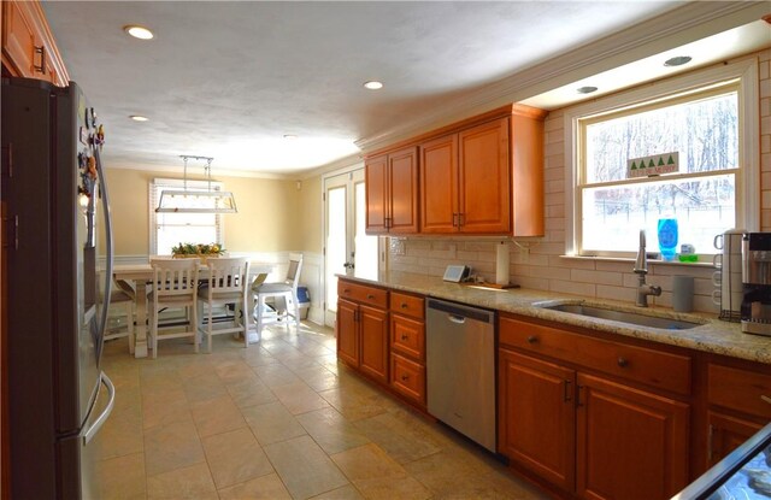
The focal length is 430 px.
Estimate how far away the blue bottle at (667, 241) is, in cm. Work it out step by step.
Opposite edges: (667, 217), (667, 260)
Physical size: about 23.2 cm
Size in pixels = 260 - 217 = 43 px
Distance = focal length * physical size / size in pixels = 430 * 23.2 / 43 = 232.0 cm
